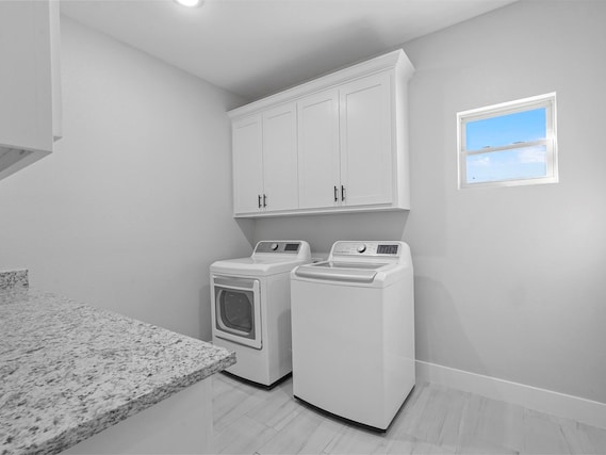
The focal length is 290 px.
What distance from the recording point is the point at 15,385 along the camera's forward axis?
493mm

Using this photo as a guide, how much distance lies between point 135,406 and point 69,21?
8.36ft

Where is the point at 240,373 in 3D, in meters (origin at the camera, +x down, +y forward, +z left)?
(1.15, 2.28, 0.49)

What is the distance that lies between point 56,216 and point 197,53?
5.30 feet

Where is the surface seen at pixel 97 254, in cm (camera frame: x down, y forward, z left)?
(19, 204, 145)

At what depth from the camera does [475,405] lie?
75.7 inches

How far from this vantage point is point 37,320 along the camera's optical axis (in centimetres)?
88

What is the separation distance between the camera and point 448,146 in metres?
2.15

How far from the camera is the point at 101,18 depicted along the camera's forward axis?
195cm

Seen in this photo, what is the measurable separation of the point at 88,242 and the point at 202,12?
1736 millimetres

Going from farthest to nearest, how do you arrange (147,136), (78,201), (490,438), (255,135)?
1. (255,135)
2. (147,136)
3. (78,201)
4. (490,438)

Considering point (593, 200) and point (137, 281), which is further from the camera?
point (137, 281)

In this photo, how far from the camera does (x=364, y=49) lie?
7.82 feet

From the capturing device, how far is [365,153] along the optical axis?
7.08 ft

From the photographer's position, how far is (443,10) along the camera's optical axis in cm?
197

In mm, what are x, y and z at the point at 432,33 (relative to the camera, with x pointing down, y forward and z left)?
(-1457, 2205, -976)

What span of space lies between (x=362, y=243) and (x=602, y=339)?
1484 mm

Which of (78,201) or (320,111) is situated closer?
(78,201)

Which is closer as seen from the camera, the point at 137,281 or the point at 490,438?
the point at 490,438

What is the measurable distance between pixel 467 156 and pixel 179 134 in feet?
7.71

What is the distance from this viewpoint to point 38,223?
5.86 ft

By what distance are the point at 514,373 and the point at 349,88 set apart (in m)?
2.28

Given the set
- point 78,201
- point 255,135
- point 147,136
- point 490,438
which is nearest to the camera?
point 490,438
